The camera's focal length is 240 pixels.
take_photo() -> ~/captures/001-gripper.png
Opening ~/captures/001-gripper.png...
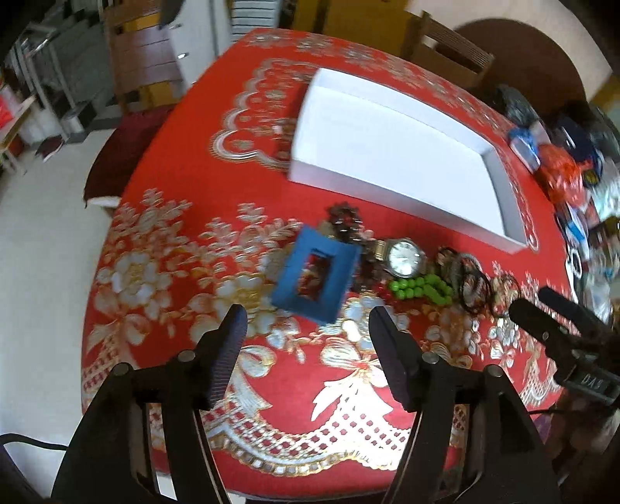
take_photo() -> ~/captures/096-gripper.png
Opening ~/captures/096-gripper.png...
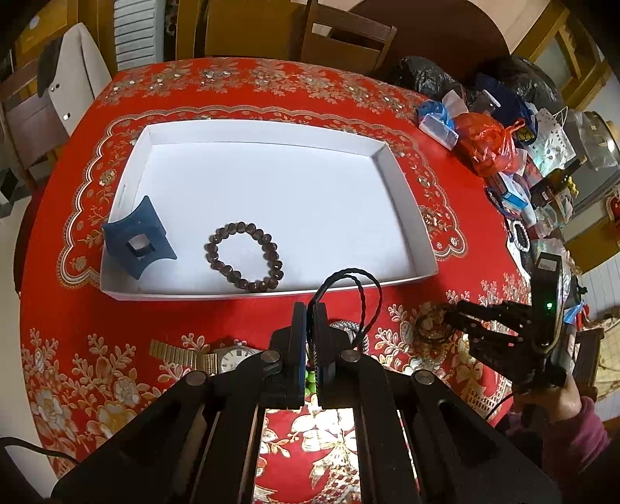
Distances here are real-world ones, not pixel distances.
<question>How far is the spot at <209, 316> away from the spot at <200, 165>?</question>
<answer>Approximately 17.2 cm.</answer>
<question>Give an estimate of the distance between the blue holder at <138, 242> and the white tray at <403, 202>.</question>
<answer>About 31.3 cm.</answer>
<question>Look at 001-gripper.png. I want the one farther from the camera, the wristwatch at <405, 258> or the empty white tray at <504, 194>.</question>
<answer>The empty white tray, it's more distant.</answer>
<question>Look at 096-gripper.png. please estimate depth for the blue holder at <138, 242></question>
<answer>Its depth is about 18.2 cm.</answer>
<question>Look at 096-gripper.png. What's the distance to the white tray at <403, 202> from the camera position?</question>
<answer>29.6 cm or so.</answer>
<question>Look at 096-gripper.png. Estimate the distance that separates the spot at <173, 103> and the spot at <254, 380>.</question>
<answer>It comes to 40.8 cm.</answer>
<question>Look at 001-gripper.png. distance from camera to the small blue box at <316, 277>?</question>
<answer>The small blue box at <316, 277> sits about 19.5 cm away.</answer>
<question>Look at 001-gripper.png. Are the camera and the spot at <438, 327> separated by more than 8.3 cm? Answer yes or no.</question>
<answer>Yes</answer>
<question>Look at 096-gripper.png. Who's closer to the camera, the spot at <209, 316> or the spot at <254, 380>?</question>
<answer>It's the spot at <254, 380>.</answer>
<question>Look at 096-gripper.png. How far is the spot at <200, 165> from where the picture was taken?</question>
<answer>Somewhere near 24.6 cm.</answer>
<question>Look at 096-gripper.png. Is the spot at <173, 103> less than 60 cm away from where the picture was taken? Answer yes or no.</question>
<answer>Yes</answer>
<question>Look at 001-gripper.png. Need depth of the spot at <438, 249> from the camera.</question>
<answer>Estimated at 23.1 cm.</answer>
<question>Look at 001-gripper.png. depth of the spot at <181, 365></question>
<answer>About 6.8 cm.</answer>
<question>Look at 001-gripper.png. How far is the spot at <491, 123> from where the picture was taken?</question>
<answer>Around 43.7 cm.</answer>
